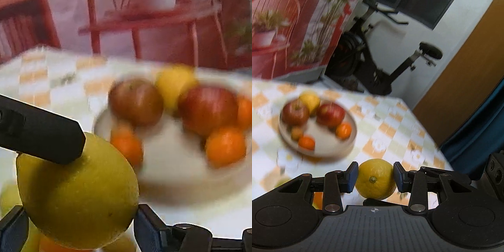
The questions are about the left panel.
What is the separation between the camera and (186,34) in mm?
1000

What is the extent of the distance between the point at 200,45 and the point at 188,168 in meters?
0.792

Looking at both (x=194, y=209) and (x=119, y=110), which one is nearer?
(x=194, y=209)

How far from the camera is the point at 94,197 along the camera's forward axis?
12.6cm

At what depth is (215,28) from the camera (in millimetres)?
1007

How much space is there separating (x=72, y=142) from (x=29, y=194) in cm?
3.0

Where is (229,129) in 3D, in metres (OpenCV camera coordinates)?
(0.103, 0.003, 0.313)

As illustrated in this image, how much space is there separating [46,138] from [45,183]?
0.018m

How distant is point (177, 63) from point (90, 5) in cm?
34.2

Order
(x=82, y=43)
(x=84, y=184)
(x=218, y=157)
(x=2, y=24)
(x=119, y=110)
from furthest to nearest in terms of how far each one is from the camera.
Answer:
(x=82, y=43) > (x=2, y=24) > (x=119, y=110) > (x=218, y=157) > (x=84, y=184)

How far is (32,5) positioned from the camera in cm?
85.9

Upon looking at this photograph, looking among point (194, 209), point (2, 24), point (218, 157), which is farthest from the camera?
point (2, 24)

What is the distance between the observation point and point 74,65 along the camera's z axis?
607 millimetres

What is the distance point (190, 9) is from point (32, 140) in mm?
946

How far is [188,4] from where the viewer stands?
947 mm

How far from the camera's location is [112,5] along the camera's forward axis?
0.911 meters

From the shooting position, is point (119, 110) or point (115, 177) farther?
point (119, 110)

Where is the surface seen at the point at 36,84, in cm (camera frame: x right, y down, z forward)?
(-15.8, -7.4, 55.9)

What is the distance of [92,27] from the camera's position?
3.071ft

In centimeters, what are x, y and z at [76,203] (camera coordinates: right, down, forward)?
(-1.9, 3.0, 12.5)

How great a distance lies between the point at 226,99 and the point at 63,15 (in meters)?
0.709

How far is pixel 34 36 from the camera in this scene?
2.981 ft

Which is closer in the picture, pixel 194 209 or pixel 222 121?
pixel 194 209
